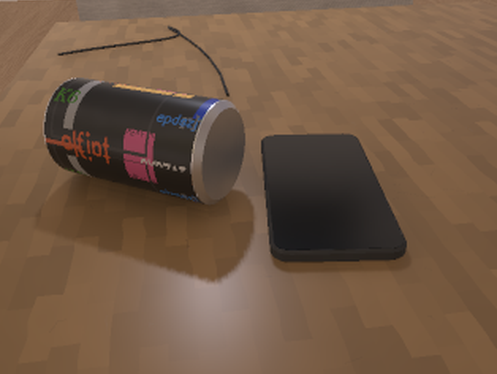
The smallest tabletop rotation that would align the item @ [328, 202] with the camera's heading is 0 deg.
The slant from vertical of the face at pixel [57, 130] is 19 deg.
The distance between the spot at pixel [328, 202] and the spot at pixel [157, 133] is 11 cm.
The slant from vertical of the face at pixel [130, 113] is 53 deg.
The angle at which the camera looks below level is 29 deg.
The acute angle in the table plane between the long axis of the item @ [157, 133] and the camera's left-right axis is 26 deg.
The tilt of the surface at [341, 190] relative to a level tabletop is 0 deg.
